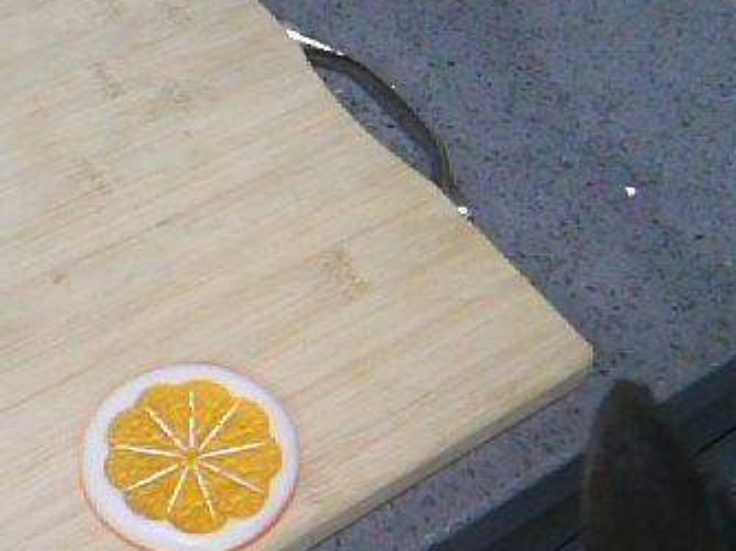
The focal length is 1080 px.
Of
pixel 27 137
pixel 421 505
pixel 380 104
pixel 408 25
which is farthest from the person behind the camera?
pixel 408 25

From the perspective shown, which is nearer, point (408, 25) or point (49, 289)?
point (49, 289)

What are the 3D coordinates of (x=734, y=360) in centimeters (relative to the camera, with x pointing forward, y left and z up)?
(35.2, -11.3, -2.6)

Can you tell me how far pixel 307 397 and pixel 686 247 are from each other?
148mm

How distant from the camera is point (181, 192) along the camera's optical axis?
34.4cm

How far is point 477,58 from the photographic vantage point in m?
0.422

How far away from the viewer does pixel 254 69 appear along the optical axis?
0.382 m

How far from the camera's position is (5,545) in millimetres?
267

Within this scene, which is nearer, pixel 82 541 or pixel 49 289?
pixel 82 541

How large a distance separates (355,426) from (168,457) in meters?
0.053

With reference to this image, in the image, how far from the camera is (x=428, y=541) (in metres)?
0.296

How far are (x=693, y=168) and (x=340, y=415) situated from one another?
0.173 meters

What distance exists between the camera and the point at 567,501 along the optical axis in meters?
0.364

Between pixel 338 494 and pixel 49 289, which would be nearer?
pixel 338 494

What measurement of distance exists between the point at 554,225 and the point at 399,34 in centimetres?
10.6

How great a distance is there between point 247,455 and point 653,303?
147mm

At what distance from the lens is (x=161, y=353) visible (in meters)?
0.306

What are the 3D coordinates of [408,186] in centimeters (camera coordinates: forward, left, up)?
(35.7, -1.3, 2.9)

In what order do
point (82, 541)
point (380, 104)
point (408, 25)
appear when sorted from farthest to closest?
1. point (408, 25)
2. point (380, 104)
3. point (82, 541)

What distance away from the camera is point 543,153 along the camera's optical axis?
0.395 meters

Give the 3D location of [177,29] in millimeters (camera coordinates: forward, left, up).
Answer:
(390, 70, 90)

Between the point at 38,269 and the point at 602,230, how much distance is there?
0.187 m

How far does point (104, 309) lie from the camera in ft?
1.027
